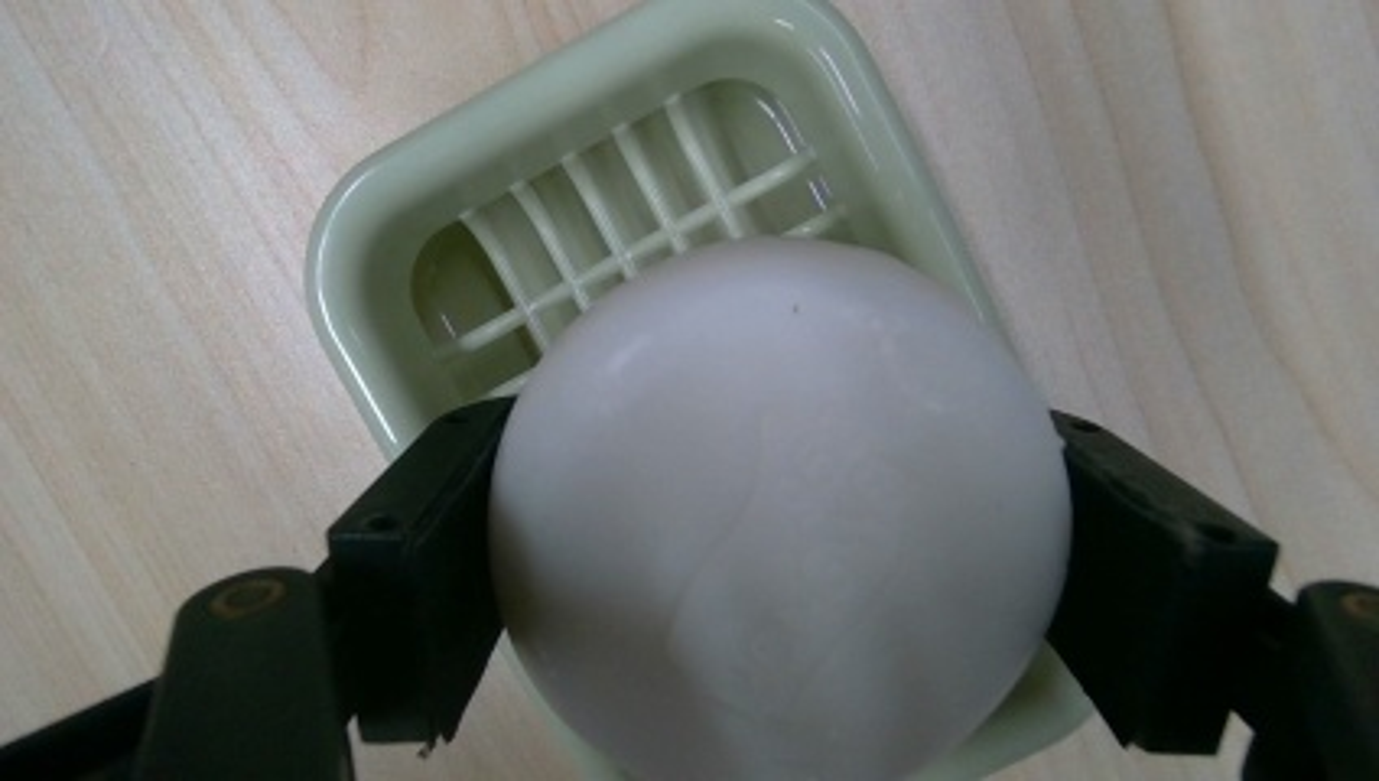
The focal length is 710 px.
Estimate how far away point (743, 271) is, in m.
0.071
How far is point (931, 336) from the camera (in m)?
0.070
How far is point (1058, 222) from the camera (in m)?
0.127
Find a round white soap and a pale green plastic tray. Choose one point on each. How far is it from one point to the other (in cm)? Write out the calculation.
Round white soap: pixel (778, 535), depth ≈ 6.9 cm
Pale green plastic tray: pixel (697, 131), depth ≈ 11.0 cm
Difference in the image plane ≈ 5.5 cm
Depth difference = 11.0 − 6.9 = 4.1 cm
Total distance = √(difference in the image plane² + depth difference²) = √(5.5² + 4.1²) = 6.9 cm
